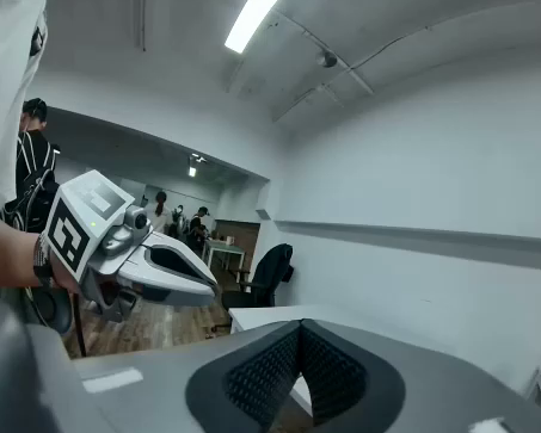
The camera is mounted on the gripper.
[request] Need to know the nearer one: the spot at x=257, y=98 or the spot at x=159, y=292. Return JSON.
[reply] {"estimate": "spot at x=159, y=292"}
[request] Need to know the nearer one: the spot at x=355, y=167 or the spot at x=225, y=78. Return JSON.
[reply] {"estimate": "spot at x=355, y=167"}
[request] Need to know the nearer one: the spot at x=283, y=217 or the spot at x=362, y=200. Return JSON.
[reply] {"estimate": "spot at x=362, y=200"}
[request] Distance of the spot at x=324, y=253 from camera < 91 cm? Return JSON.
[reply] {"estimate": false}
